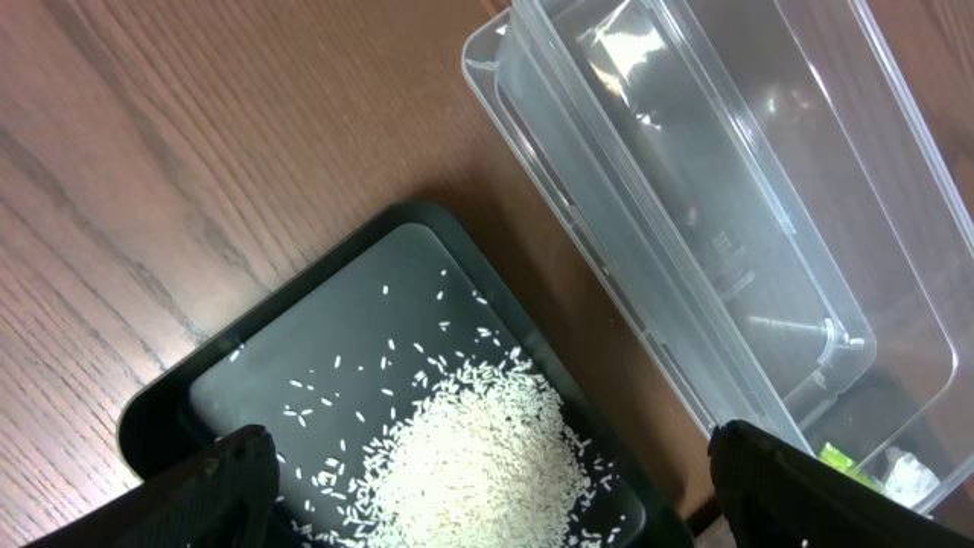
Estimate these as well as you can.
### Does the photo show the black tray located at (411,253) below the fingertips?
no

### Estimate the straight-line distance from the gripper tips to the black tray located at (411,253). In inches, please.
7.6

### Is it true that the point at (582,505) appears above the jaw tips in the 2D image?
no

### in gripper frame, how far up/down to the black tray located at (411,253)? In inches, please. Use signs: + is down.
1.5

